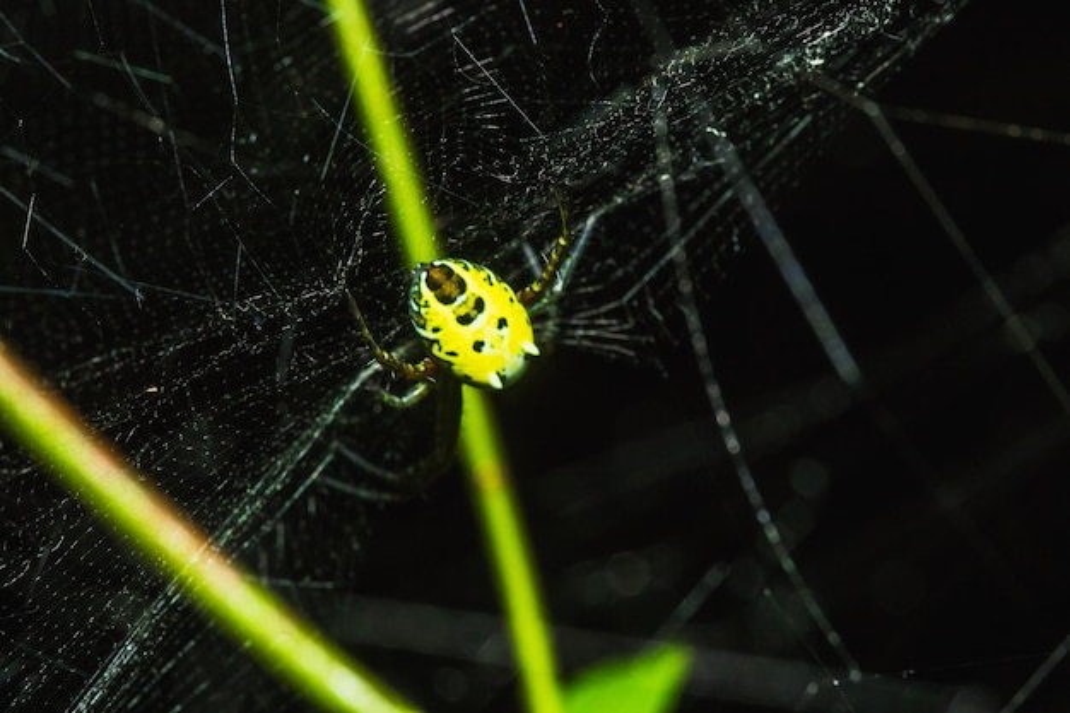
| object width the spider at pixel column 462, row 339 (mm) | 11 |
| the spider at pixel column 462, row 339 depth (from camera) (mm) | 99 |
